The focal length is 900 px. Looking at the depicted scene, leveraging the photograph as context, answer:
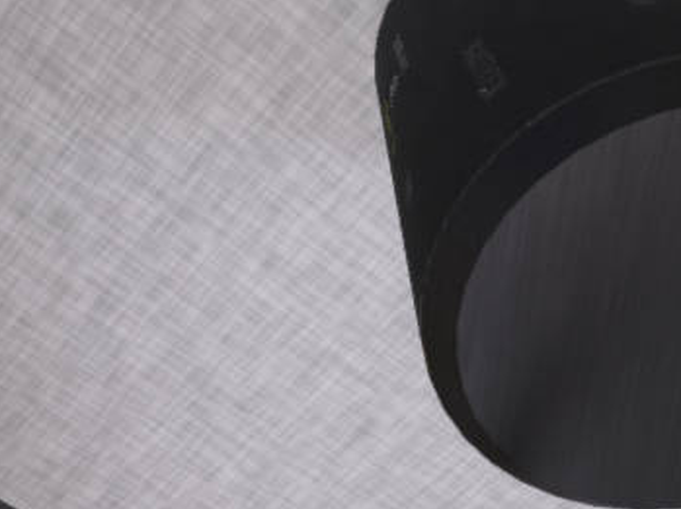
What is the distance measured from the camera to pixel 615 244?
0.106m

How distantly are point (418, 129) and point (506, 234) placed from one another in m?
0.038

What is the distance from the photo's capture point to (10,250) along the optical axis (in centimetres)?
24.2

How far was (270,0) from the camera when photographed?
21.2 cm

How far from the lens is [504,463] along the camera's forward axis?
0.404 feet

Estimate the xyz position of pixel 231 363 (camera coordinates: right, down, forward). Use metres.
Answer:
(-0.032, 0.032, 0.260)

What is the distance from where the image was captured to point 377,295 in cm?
25.0

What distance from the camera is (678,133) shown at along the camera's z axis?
0.326ft

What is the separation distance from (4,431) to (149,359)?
5.5 centimetres

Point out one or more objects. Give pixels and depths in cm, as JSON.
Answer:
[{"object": "can", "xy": [639, 221], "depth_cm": 10.4}]

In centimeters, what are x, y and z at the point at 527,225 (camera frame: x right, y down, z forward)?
(2.1, -0.3, 10.4)

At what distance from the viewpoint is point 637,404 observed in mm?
117

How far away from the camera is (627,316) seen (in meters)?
0.110
